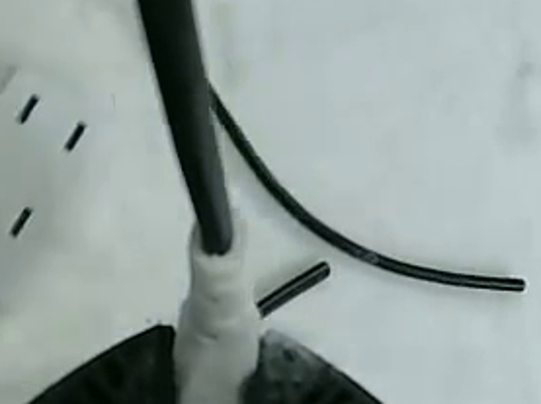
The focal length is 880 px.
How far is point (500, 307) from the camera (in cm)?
22.0
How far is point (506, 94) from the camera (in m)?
0.23
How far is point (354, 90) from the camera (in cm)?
22.5
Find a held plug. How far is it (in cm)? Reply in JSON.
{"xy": [217, 305], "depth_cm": 11.9}
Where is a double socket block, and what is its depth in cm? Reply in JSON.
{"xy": [16, 192], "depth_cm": 19.8}
